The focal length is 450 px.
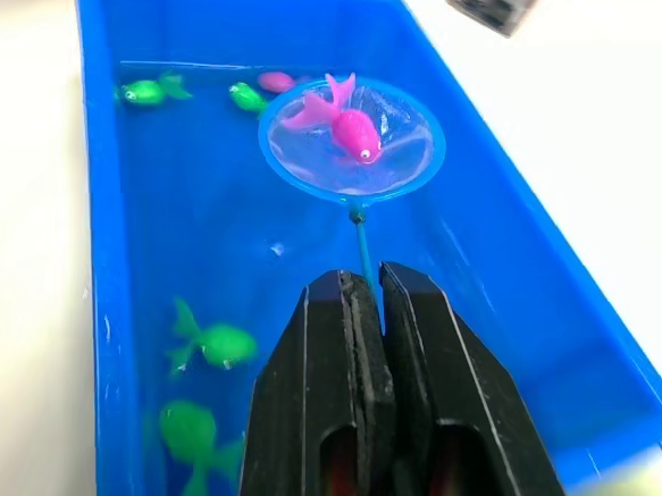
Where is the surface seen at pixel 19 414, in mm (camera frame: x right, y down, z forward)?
(-120, 65, 173)

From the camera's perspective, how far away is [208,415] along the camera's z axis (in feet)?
0.557

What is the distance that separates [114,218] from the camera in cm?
14.8

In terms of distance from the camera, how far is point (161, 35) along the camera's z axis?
26.3 centimetres

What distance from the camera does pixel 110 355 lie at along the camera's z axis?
0.407ft

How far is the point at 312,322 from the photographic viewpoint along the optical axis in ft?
0.228

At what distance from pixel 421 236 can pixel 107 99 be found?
6.64 inches

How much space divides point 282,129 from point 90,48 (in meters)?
0.095

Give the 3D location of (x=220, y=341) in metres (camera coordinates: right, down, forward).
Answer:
(-0.046, 0.038, 0.186)

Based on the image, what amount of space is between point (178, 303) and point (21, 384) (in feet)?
0.222

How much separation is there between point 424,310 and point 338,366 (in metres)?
0.018

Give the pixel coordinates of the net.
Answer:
(349, 136)

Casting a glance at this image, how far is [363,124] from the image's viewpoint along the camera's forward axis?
0.184 metres

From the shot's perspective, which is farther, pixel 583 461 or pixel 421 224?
pixel 421 224

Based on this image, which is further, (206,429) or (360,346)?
(206,429)

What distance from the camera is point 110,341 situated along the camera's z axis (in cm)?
12.6

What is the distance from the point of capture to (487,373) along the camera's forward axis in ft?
0.205

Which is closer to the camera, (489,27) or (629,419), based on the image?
(629,419)
